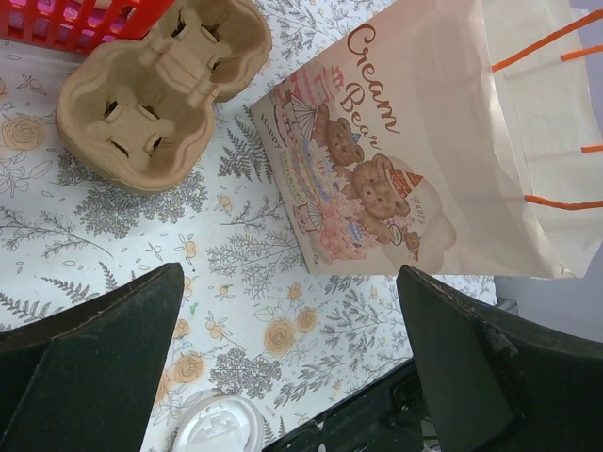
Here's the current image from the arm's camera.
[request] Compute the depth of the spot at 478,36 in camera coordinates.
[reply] 19.9 centimeters.
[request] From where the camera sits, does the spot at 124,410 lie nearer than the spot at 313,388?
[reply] Yes.
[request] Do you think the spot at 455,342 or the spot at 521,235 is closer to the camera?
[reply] The spot at 455,342.
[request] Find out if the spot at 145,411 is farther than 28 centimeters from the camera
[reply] No.
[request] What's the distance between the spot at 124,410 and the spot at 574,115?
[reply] 35.8 centimeters.
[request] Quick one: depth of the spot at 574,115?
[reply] 29.0 centimeters.
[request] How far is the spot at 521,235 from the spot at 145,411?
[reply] 22.5 centimeters.
